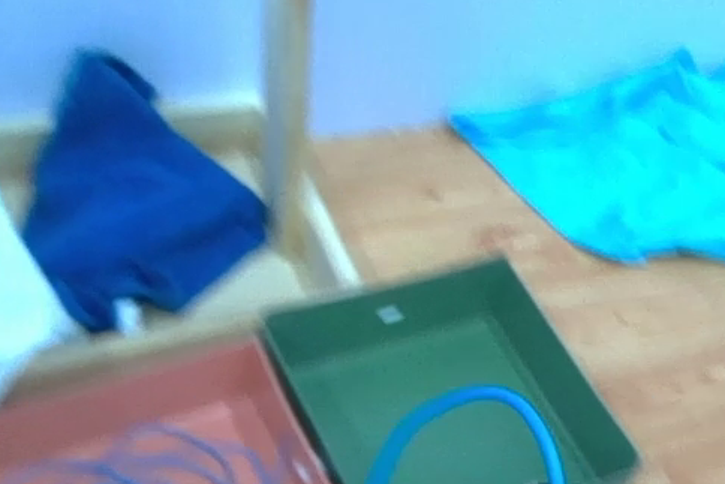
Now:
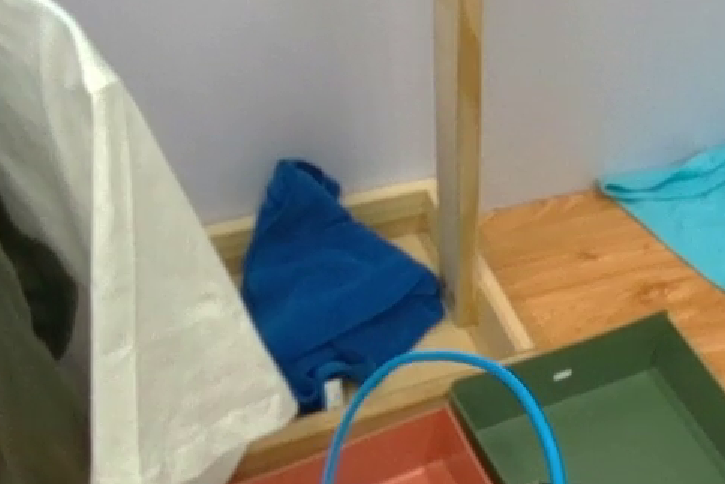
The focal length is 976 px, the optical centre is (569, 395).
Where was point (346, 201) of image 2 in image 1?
[164, 108]
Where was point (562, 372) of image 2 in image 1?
[387, 311]
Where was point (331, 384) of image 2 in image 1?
[125, 306]
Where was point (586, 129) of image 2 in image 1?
[438, 60]
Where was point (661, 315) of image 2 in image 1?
[502, 262]
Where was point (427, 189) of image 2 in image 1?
[256, 104]
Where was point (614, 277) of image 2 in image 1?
[459, 220]
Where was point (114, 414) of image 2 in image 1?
out of view
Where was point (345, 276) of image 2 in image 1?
[153, 190]
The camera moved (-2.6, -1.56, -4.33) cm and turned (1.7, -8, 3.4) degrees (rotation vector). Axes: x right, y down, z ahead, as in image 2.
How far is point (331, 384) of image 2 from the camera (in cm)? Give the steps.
Match in image 1: (125, 306)
Lens distortion: small
Corrected for the turn = (125, 306) rotated by (-1.7, 8, -3.4) degrees = (278, 360)
Disparity in x = 278 − 331 = -53 px
Pixels from centre = 278 − 569 = -291 px
Depth = (focal length × move right − pixels from centre × move ahead) / disparity = (976 × (-2.6) − (-291) × (-4.33)) / (-53) = (-2537.6 − 1260.03) / (-53) = -3797.63 / (-53) = 71.7 cm
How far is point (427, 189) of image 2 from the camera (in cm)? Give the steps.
Match in image 1: (256, 104)
Lens distortion: small
Corrected for the turn = (256, 104) rotated by (-1.7, 8, -3.4) degrees = (388, 159)
Disparity in x = 388 − 427 = -39 px
Pixels from centre = 388 − 569 = -181 px
Depth = (focal length × move right − pixels from centre × move ahead) / disparity = (976 × (-2.6) − (-181) × (-4.33)) / (-39) = (-2537.6 − 783.73) / (-39) = -3321.33 / (-39) = 85.2 cm
